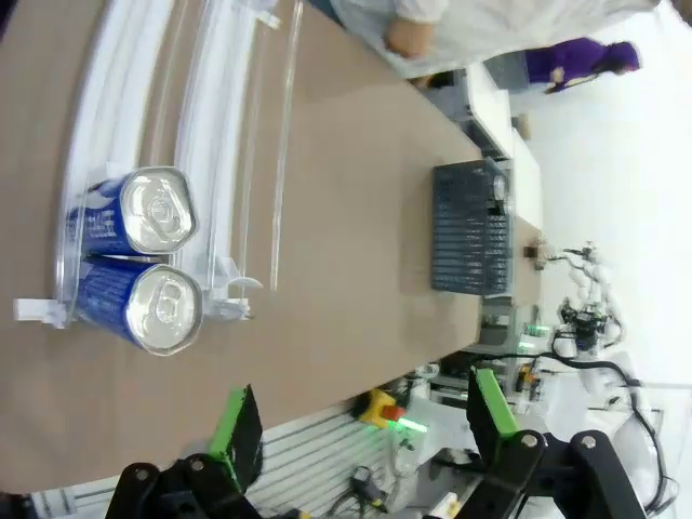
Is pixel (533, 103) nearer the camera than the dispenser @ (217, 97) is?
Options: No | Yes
No
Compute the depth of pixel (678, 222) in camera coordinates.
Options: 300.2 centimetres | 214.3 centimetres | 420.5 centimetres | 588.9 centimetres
300.2 centimetres
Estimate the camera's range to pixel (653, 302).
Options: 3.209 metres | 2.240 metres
3.209 metres
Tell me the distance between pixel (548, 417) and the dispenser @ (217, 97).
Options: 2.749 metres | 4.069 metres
2.749 metres
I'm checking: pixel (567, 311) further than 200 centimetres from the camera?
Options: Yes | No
No
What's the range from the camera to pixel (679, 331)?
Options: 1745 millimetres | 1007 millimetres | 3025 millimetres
3025 millimetres
